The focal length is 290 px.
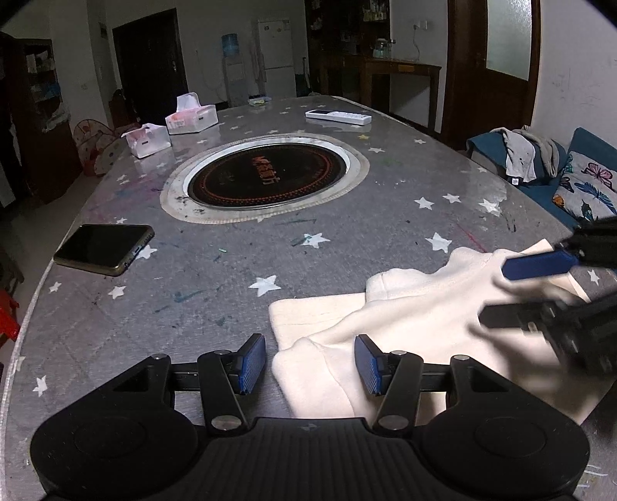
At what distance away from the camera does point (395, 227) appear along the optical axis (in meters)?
0.279

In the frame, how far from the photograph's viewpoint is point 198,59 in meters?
3.323

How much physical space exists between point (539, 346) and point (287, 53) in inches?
184.56

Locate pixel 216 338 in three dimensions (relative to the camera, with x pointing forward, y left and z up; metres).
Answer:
(0.194, 0.067, -0.049)

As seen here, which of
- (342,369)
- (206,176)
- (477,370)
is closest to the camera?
(477,370)

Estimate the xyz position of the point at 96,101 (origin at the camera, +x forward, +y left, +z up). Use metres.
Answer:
(2.485, 2.819, 2.234)

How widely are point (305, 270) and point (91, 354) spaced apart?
0.203 meters

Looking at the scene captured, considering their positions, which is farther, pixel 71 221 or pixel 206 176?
pixel 71 221

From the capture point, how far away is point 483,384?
0.073 metres

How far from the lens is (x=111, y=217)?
350 mm

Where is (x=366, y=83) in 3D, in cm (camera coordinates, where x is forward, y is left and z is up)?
(174.1, -40.9, 136.9)

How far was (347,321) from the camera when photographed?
167mm

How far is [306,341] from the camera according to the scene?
0.157 metres

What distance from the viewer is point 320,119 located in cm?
60.5

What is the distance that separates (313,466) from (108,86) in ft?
15.434

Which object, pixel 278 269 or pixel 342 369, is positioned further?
pixel 278 269

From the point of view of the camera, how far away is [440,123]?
2099 mm

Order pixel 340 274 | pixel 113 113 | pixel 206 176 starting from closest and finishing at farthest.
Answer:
pixel 340 274 → pixel 206 176 → pixel 113 113

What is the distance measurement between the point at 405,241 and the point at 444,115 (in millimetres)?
2428

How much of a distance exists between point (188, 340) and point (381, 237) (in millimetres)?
194

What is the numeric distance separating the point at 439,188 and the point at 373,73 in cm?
193.1

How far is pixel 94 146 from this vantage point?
8.690 feet

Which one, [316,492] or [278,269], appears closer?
[316,492]
